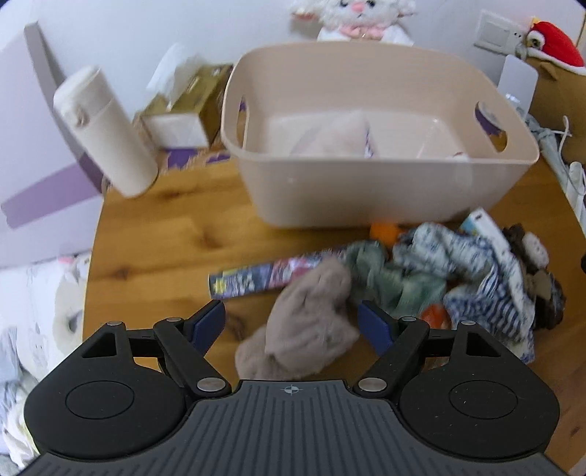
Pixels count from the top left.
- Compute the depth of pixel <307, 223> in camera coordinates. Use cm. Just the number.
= 25.9
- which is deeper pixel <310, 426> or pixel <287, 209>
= pixel <287, 209>
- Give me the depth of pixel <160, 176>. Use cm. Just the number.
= 34.2
